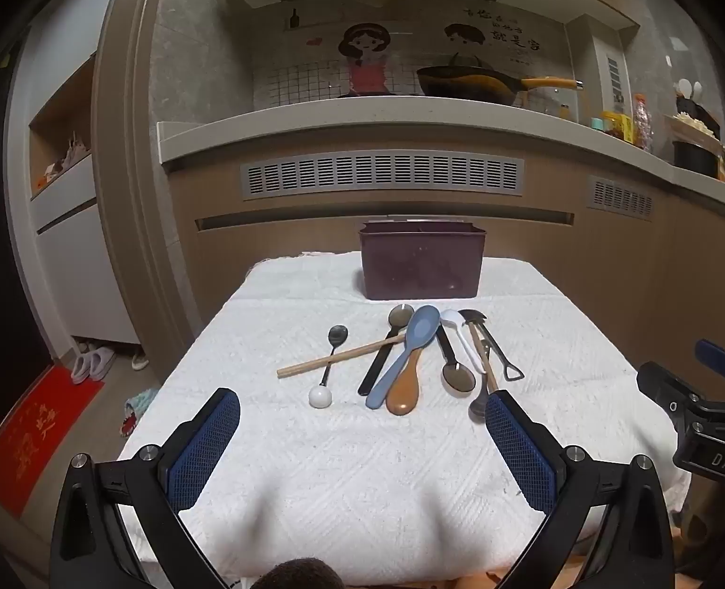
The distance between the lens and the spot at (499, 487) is 166 mm.
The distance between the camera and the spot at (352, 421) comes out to 241 mm.
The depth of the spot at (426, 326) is 338 mm.
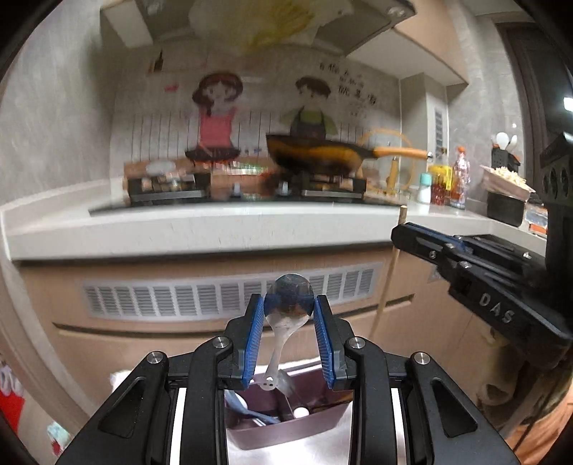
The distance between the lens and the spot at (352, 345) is 75 mm.
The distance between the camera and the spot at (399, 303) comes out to 500 mm.
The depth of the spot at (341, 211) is 329 mm.
